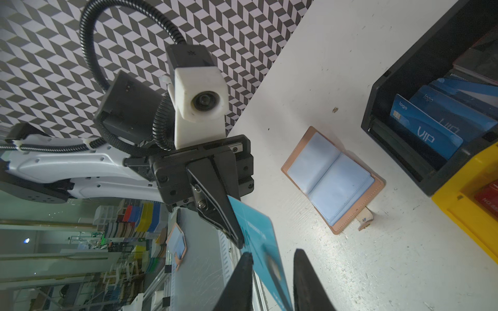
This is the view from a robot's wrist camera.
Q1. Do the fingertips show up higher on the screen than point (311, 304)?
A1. Yes.

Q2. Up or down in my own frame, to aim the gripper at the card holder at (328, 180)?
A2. Down.

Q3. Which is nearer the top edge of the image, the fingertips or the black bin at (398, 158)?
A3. The black bin at (398, 158).

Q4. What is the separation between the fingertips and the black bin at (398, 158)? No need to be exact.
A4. Approximately 205 millimetres.

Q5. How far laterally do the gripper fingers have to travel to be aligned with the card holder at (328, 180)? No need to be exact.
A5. 118 millimetres to the right.

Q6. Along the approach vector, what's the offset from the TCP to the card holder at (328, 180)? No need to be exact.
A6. Approximately 192 millimetres.

